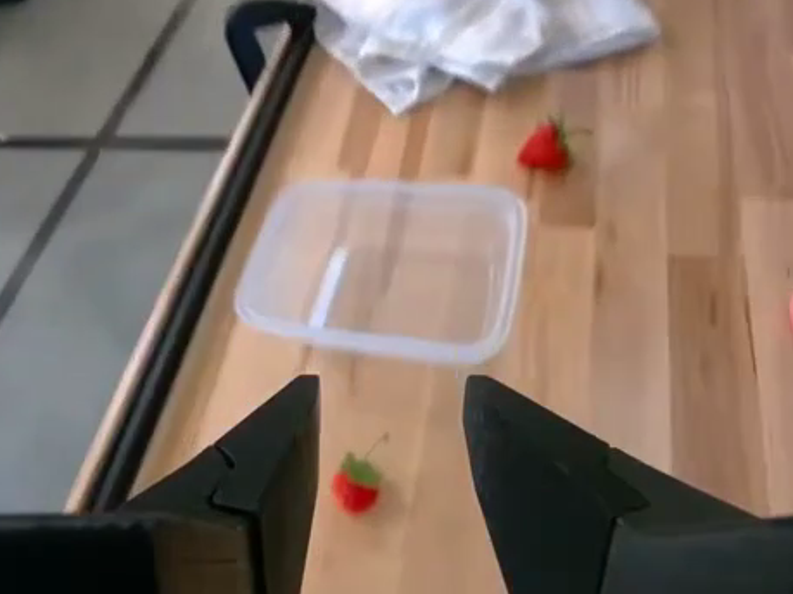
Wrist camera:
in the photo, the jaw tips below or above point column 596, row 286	below
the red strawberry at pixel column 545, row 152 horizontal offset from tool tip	13.3 cm to the right
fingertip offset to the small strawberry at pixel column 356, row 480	0.8 cm to the left, then 14.9 cm down, then 17.3 cm forward
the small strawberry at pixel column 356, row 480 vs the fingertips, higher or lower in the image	lower
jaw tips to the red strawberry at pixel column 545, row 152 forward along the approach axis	33.4 cm
